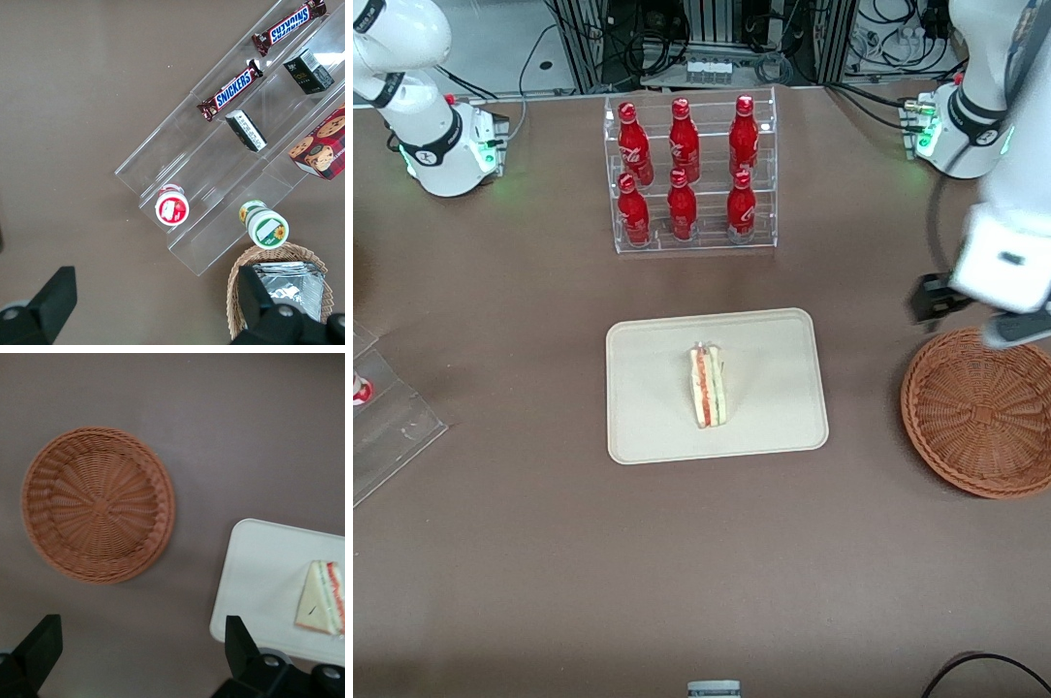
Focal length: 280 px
<question>how far away is the sandwich at (x=323, y=597) from the surface at (x=239, y=489)</question>
<answer>25.2 centimeters.</answer>
<question>distance from camera to the tray at (x=258, y=583)?</question>
<answer>57.1 centimeters.</answer>
<question>What's the depth of the surface at (x=4, y=571) in this frame?</question>
<answer>59.5 centimeters.</answer>
<question>camera to the basket at (x=99, y=505) distance pls</question>
<answer>55.3 centimeters.</answer>
<question>Who is nearer to the camera, the sandwich at (x=323, y=597) or the surface at (x=22, y=572)?</question>
<answer>The sandwich at (x=323, y=597).</answer>
<question>If I drew a straight line from the basket at (x=99, y=505) to the surface at (x=70, y=471), how long would it be?</question>
<answer>9.0 centimeters.</answer>
